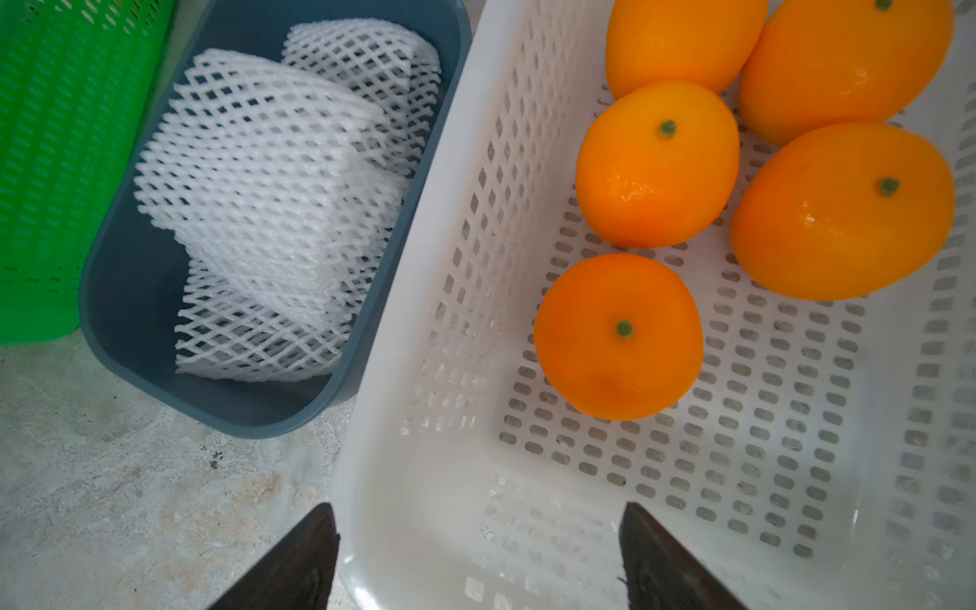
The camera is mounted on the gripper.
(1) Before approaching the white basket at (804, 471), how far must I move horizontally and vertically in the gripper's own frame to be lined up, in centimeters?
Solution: Right by 17.5 centimeters and down by 5.8 centimeters.
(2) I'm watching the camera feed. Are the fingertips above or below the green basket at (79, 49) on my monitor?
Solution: Below.
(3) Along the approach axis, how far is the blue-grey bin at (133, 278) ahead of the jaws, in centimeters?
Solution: 12.8 centimeters.
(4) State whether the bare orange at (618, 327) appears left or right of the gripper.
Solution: Right.
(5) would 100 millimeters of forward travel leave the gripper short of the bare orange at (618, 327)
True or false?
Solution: False.
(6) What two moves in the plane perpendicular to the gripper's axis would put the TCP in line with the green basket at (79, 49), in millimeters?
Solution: Left by 267 millimeters and up by 139 millimeters.
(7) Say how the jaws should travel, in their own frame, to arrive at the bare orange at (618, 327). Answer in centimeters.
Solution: Right by 5.9 centimeters, up by 2.3 centimeters and forward by 6.5 centimeters.
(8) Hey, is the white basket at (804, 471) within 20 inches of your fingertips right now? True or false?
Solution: True.
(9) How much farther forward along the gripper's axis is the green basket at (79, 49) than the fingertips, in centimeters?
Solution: 22.0 centimeters.
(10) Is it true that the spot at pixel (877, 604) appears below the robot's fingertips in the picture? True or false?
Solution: True.
